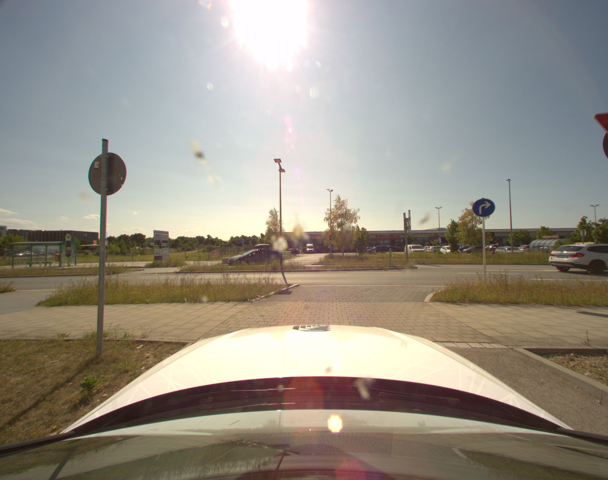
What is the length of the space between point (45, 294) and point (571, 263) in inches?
931

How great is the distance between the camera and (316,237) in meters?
74.2

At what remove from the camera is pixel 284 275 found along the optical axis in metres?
12.1

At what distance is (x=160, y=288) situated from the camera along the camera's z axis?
26.5 ft

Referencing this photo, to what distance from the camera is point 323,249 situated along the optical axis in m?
74.1

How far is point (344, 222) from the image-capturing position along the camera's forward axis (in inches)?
1093

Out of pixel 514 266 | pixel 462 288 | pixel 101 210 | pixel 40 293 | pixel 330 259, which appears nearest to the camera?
pixel 101 210

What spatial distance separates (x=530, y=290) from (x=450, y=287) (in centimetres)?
312

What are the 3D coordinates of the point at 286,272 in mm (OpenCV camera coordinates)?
(-1292, 2006, 13764)

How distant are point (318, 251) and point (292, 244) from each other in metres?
10.4

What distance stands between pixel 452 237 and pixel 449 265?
16195mm

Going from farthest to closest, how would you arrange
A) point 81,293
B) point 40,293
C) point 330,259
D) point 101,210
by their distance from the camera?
point 330,259 > point 40,293 > point 81,293 > point 101,210

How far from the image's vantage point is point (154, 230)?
21.8m

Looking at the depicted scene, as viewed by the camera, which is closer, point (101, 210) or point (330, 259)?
point (101, 210)

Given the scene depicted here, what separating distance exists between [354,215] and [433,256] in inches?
423

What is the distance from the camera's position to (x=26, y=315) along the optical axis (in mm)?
5517

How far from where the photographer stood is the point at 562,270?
13.3 meters

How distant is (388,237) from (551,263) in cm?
6291

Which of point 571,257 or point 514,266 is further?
point 514,266

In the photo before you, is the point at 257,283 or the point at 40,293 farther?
the point at 40,293

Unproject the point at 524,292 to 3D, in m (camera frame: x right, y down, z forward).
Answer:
(5.97, 1.48, 6.28)

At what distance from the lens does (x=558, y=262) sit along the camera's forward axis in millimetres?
12142

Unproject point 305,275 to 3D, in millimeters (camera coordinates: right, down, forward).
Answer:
(-121, 1974, 12275)
